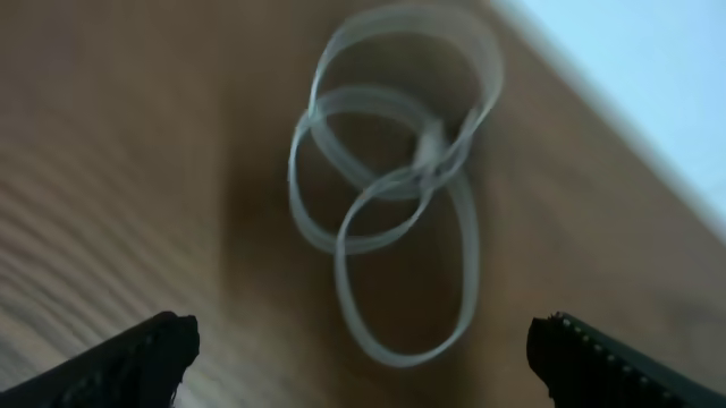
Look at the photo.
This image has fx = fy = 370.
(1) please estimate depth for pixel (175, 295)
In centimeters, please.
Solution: About 17.6cm.
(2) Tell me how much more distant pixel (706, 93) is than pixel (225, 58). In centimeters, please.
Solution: Looks like 3.6cm.
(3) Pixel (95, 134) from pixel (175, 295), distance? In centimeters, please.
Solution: Roughly 8.8cm.
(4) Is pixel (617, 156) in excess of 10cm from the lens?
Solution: yes
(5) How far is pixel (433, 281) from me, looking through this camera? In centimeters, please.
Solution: That's 21.9cm.
